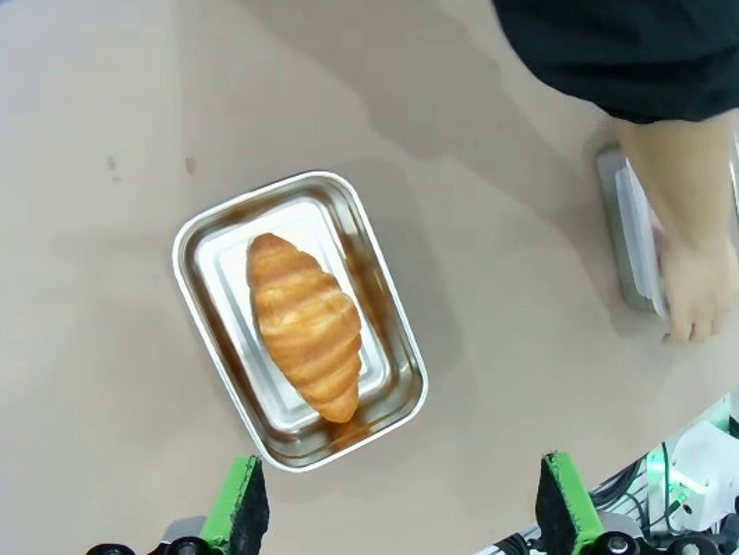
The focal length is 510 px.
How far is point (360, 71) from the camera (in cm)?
36.0
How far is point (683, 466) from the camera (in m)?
0.713
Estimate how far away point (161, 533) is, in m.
0.354
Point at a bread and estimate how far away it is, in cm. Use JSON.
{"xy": [310, 324], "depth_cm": 32.9}
